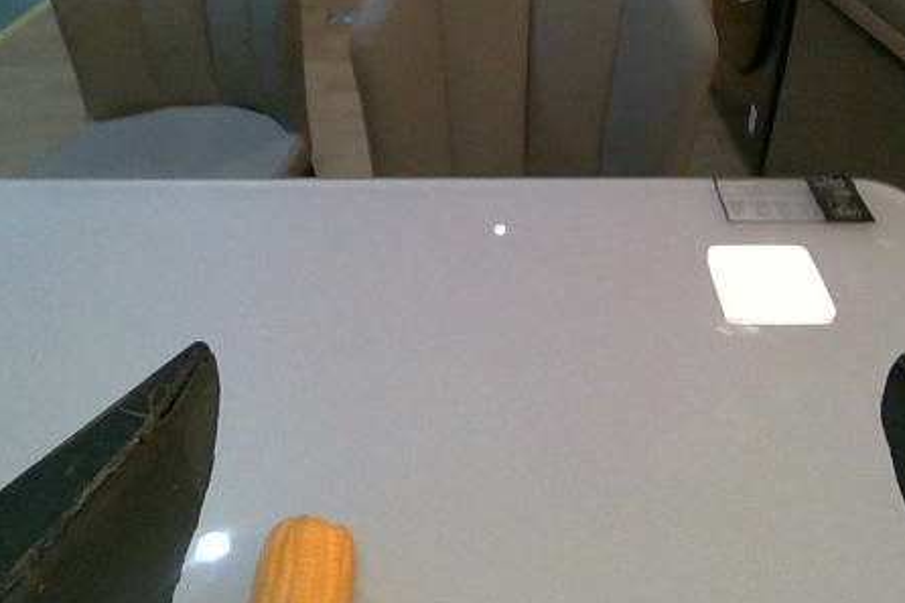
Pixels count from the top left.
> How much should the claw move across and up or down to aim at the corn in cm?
Translate 9.9cm to the left and 28.8cm down.
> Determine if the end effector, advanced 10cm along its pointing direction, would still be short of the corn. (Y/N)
Y
